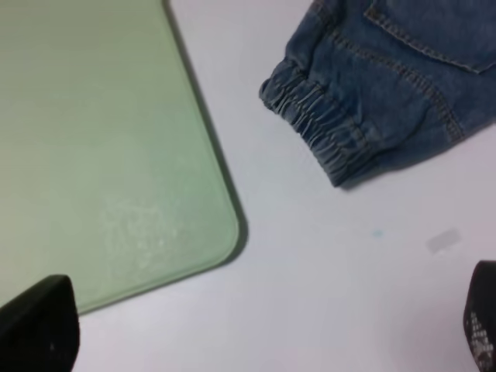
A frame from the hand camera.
How far is it from the fingertips to the waistband? Answer in a sentence.
Answer:
Distance is 10.8 inches.
